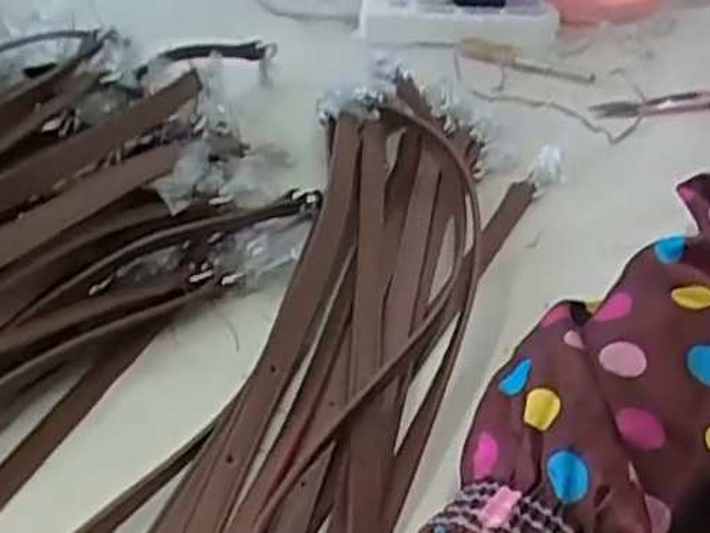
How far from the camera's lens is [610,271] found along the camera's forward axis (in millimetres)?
552

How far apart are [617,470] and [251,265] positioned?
247 millimetres

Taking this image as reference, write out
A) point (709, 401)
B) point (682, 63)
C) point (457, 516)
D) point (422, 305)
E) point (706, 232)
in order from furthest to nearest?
1. point (682, 63)
2. point (422, 305)
3. point (706, 232)
4. point (709, 401)
5. point (457, 516)

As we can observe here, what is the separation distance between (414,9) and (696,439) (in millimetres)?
526

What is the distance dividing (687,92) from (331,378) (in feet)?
1.46

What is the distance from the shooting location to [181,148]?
50.9cm

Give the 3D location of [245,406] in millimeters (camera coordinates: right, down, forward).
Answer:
(-47, 61, 385)

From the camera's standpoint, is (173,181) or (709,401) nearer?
(709,401)

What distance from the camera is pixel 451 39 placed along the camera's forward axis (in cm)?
72.9

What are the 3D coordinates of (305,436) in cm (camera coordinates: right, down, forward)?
(-2.1, 7.3, 37.9)

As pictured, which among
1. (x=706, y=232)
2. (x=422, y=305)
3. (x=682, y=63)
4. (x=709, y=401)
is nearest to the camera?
(x=709, y=401)

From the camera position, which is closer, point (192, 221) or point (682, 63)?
point (192, 221)

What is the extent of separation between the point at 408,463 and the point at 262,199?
0.21m

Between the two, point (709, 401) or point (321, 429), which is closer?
point (709, 401)

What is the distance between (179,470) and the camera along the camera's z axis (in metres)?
0.36

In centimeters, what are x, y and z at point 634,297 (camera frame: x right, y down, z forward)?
(11.5, 1.3, 35.9)

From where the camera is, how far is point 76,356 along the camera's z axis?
40.7 cm

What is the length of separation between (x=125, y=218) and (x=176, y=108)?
99 millimetres

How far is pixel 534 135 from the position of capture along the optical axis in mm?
620

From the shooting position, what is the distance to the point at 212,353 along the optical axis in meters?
0.45

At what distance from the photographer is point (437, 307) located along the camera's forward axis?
468mm

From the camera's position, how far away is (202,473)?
14.03 inches

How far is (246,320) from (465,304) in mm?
117
